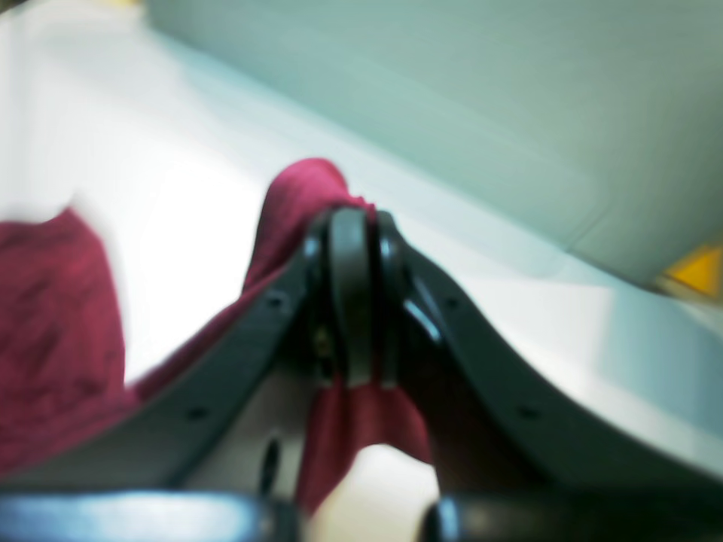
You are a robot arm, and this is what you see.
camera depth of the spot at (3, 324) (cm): 33
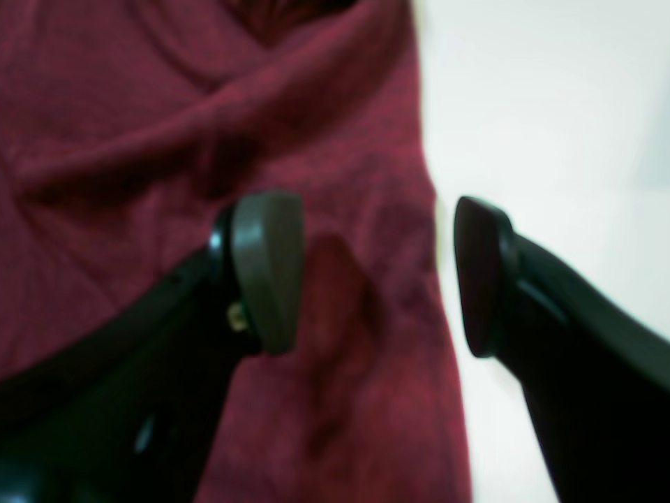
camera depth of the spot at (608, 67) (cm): 13
